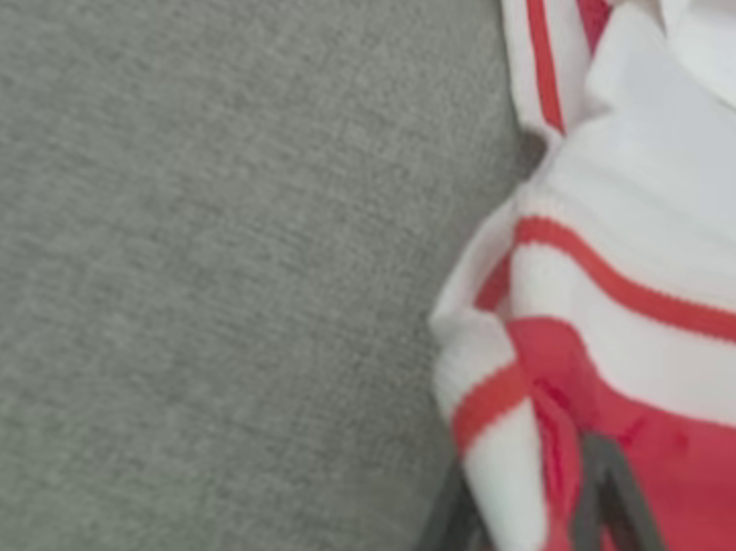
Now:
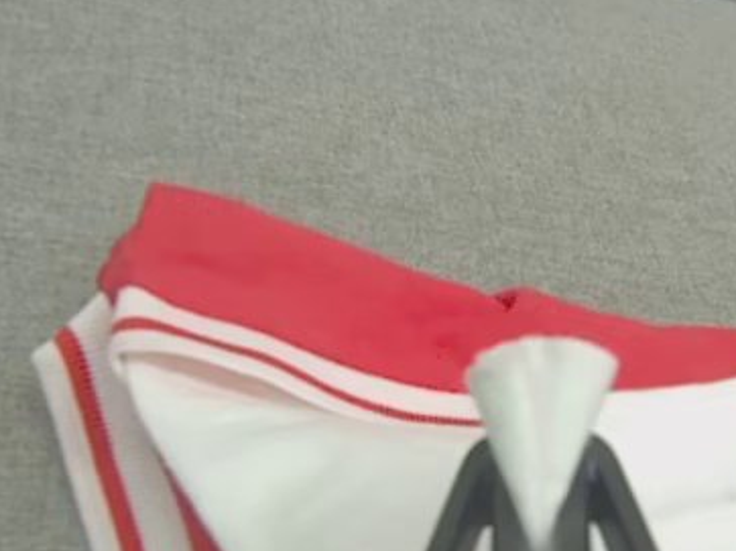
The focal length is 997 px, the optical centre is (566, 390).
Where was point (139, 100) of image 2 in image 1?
out of view
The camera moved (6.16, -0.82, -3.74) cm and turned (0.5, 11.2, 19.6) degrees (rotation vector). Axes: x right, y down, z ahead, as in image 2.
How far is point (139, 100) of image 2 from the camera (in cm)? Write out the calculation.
In image 1: out of view, so can't triangulate
Depth ≈ 24.2 cm
